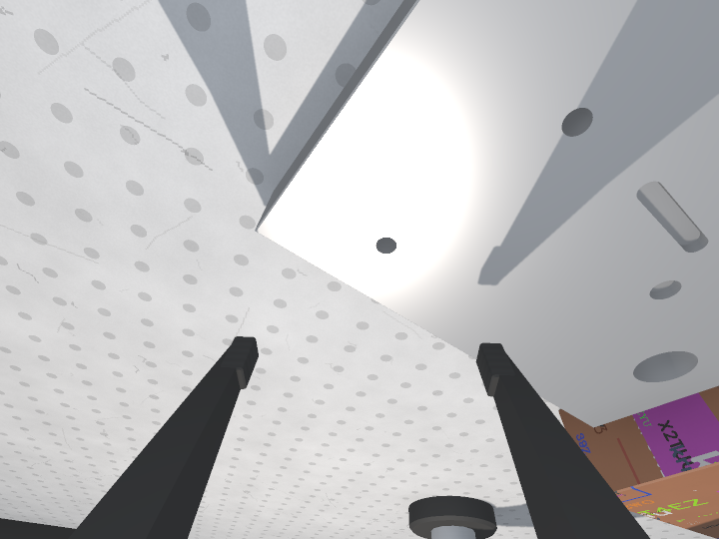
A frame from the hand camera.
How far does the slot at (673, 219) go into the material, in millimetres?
4
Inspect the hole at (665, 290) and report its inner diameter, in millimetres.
10
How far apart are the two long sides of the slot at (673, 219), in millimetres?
6
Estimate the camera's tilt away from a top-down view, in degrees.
42
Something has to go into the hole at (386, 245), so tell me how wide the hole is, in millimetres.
7
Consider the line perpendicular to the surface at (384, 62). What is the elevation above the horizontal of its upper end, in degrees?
90
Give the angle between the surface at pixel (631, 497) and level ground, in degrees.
0
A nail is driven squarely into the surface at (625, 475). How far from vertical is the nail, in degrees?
90
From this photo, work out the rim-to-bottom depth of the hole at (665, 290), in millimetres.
4
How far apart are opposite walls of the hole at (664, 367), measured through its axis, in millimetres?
24
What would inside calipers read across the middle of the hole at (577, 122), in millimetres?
7
